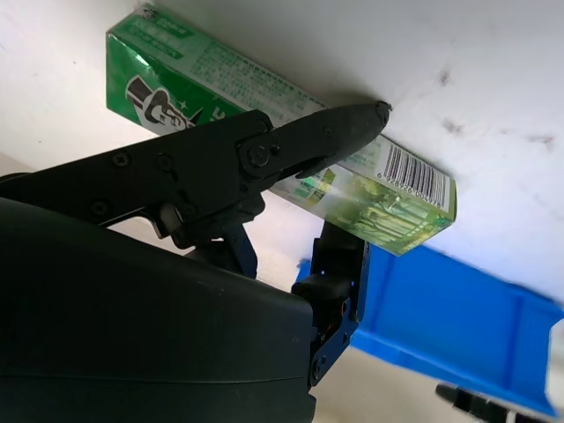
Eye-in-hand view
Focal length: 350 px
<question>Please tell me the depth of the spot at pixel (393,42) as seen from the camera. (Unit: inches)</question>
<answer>4.4 inches</answer>
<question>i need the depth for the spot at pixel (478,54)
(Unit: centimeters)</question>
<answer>10.6 centimeters</answer>
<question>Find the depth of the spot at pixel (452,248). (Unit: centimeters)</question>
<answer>21.9 centimeters</answer>
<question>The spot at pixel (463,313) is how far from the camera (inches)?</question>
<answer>8.6 inches</answer>
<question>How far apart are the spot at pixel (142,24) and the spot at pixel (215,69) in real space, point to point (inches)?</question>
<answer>1.1 inches</answer>
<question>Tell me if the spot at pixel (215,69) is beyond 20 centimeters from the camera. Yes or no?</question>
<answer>no</answer>
